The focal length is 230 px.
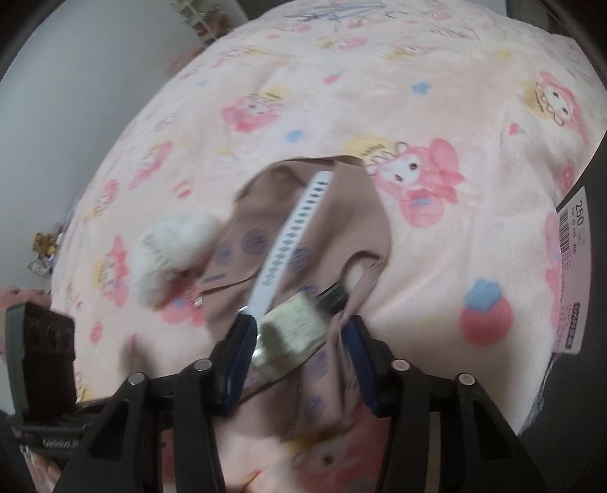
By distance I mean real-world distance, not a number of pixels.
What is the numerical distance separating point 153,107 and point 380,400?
76.6 centimetres

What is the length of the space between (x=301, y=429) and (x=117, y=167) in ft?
1.78

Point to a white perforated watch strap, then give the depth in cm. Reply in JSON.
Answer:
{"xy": [300, 224], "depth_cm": 14.8}

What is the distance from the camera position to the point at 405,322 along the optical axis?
11.1cm

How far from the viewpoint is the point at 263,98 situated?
25.2cm

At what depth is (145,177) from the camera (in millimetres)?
253

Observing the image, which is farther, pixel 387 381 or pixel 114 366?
pixel 114 366

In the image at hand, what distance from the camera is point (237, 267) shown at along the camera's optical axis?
157 mm

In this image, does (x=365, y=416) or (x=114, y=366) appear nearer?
(x=365, y=416)

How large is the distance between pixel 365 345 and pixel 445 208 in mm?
111

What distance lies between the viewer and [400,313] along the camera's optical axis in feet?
0.38

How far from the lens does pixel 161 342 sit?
0.557 ft

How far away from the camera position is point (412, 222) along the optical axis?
0.14 m

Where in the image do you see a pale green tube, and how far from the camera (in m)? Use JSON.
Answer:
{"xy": [296, 322], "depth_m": 0.129}

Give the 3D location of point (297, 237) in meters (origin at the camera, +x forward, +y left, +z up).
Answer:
(0.148, 0.001, 0.014)

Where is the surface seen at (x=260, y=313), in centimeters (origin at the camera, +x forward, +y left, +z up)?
(14.6, 2.5, -3.5)

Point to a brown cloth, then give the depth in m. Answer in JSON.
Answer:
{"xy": [342, 212], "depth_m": 0.137}

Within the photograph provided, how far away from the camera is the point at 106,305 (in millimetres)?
216

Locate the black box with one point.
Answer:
[596, 266]

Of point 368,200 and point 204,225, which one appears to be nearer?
point 368,200

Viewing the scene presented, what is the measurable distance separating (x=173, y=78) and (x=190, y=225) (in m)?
0.82
